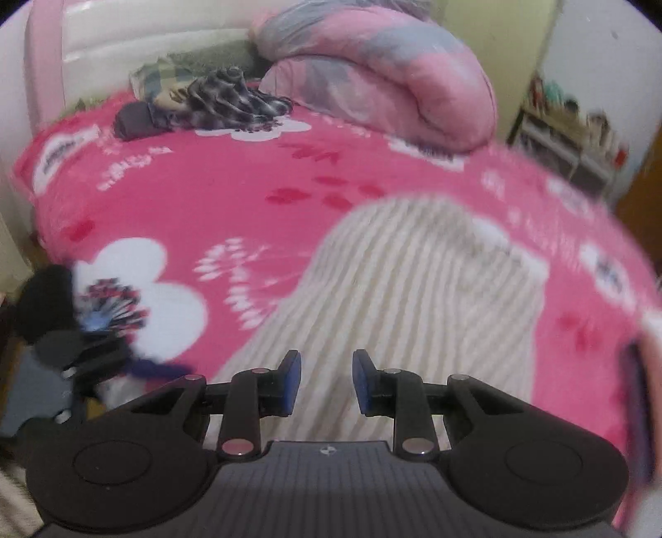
From where the picture was taken, the spot at pixel (253, 376) is about 4 inches away.
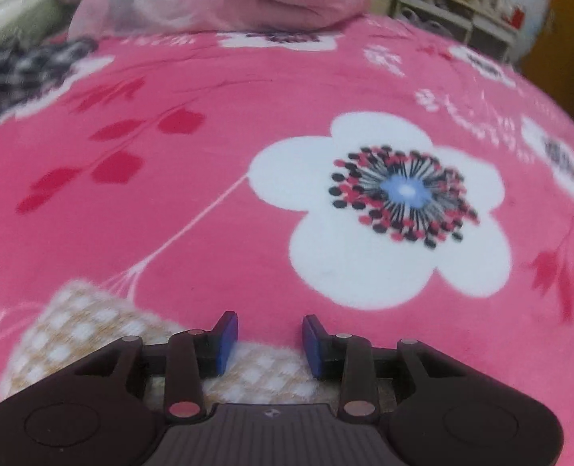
From where the picture was taken, the spot at pixel (379, 189) is about 10 inches away.
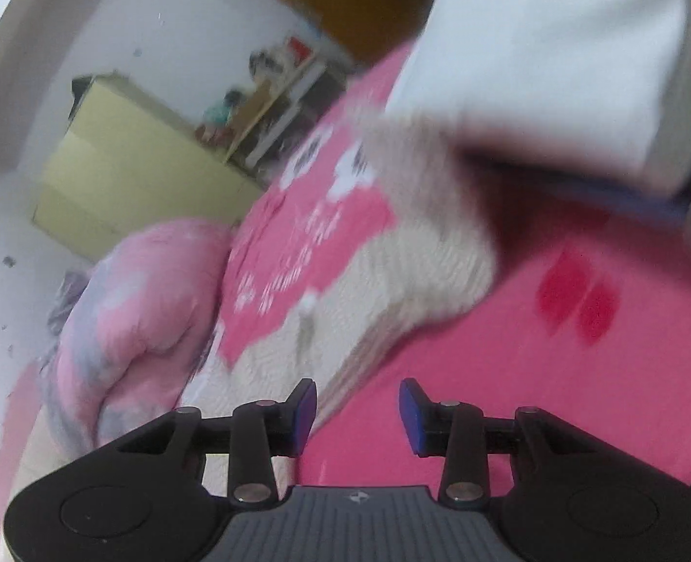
From where the picture was taken, the spot at pixel (628, 321) is about 6 inches away.
